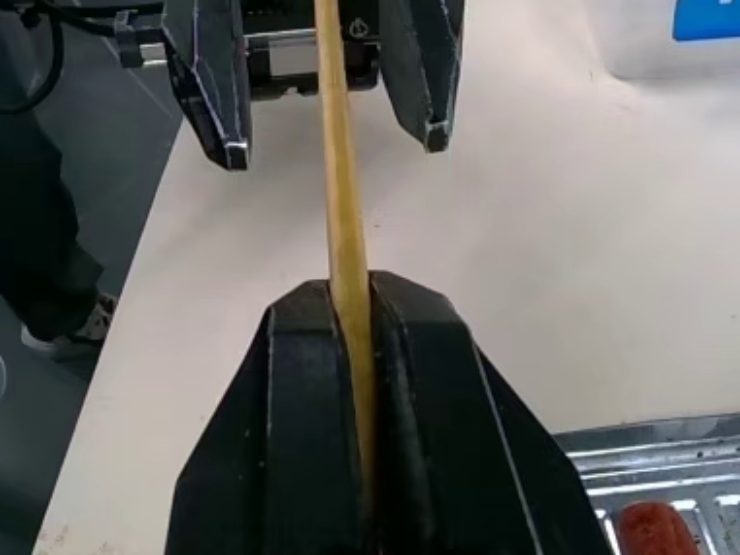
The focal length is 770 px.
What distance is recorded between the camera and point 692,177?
304 millimetres

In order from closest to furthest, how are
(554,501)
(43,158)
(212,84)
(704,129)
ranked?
(554,501) < (212,84) < (704,129) < (43,158)

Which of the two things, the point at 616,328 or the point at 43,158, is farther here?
the point at 43,158

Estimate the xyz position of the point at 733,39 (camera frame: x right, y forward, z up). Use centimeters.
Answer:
(14.8, 31.7, 9.7)

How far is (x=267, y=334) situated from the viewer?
7.6cm

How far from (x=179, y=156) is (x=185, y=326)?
3.62 inches

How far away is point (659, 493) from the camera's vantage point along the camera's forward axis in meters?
0.22

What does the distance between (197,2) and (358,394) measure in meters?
0.11

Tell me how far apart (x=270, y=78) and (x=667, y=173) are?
180 mm

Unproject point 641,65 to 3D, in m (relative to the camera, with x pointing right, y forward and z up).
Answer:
(0.119, 0.338, 0.093)

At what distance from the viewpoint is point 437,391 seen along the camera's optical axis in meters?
0.07

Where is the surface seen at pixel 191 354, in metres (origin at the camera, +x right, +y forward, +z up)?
(-0.061, 0.260, -0.026)

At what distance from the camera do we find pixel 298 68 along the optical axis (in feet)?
0.64

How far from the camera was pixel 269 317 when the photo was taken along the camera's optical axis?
79 millimetres

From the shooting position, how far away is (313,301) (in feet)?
0.27

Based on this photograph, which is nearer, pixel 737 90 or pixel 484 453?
pixel 484 453

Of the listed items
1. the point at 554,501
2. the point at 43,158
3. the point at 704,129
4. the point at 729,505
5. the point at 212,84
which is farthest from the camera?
the point at 43,158

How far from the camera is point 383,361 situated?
3.07 inches

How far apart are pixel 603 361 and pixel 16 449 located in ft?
1.08

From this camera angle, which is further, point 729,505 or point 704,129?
point 704,129

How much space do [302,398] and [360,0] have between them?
0.471 feet

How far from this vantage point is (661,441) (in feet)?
0.73
